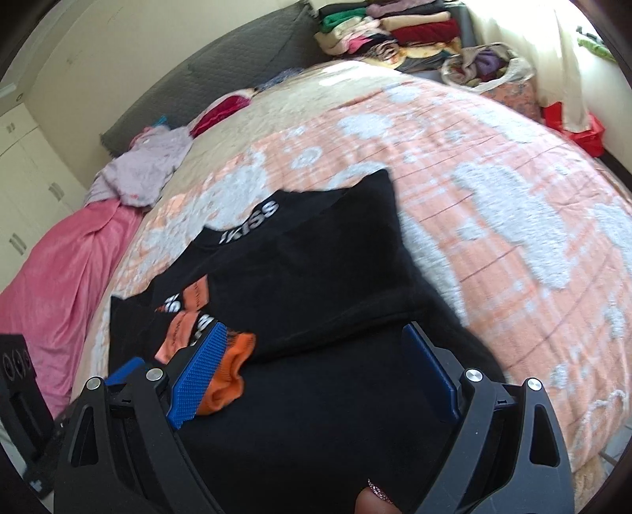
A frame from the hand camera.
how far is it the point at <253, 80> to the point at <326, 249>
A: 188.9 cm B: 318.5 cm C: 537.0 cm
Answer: A
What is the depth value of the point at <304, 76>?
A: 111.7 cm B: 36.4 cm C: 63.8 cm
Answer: A
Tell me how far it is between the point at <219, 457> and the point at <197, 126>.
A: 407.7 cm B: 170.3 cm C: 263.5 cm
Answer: B
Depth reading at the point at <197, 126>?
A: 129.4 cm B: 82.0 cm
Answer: A
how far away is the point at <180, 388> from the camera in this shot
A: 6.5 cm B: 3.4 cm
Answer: A
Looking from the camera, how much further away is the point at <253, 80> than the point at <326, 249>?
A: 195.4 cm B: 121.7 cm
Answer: B
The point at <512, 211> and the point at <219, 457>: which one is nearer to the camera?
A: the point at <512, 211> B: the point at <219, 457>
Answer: B
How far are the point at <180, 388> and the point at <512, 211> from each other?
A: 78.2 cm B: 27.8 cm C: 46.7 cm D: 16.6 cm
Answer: B
